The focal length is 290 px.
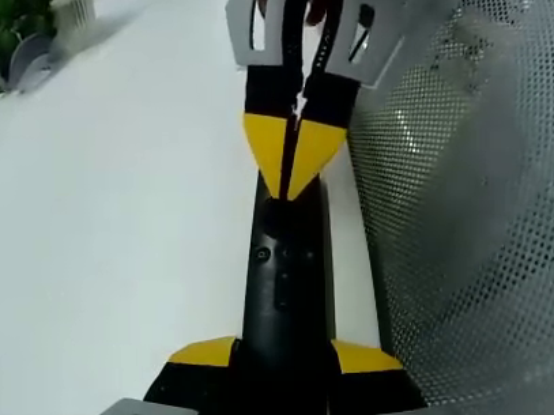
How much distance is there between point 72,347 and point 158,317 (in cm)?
6.0

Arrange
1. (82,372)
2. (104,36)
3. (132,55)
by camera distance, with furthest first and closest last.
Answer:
(104,36)
(132,55)
(82,372)

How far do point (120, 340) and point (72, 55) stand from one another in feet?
1.740

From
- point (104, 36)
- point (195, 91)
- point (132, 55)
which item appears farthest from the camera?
point (104, 36)

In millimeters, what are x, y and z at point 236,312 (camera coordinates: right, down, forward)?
(-20, 52, 135)

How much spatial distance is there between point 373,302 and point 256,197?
8.5 cm

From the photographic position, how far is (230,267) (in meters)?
0.150

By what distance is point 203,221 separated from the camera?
0.548 feet

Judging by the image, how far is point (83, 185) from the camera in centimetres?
18.7

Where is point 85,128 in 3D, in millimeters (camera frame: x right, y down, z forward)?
(-190, -76, 230)

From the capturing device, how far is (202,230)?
6.41 inches

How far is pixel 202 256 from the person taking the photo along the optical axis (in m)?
0.153

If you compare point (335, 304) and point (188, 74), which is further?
point (188, 74)

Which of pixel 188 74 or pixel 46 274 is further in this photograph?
pixel 188 74

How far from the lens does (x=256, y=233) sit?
143 mm

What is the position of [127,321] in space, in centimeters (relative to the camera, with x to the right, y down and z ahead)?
(-8.0, 6.1, 13.0)

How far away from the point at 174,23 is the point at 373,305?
50.6cm

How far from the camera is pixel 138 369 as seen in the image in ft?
0.378

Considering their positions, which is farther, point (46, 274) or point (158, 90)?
point (158, 90)

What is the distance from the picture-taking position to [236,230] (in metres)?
0.163

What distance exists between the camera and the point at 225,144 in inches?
8.09

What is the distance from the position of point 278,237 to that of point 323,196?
2.03 inches
